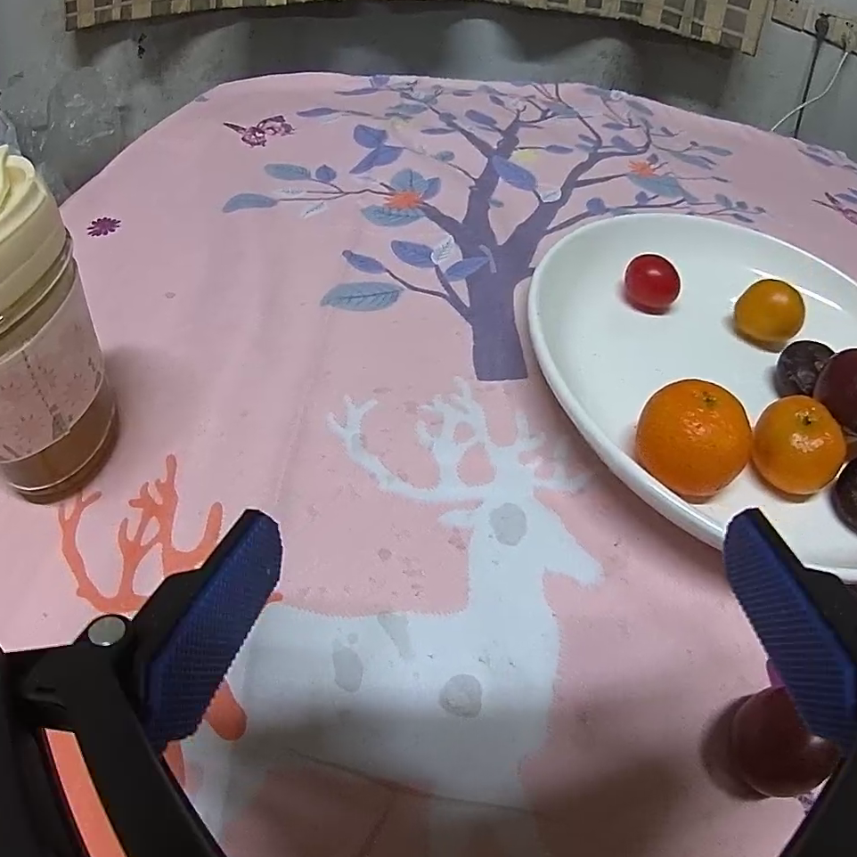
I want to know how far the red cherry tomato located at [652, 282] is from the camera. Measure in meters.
0.284 m

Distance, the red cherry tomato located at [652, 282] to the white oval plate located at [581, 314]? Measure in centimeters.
4.5 cm

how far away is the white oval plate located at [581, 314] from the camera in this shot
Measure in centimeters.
27.6 cm

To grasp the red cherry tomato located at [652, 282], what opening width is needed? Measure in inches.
1.3 in

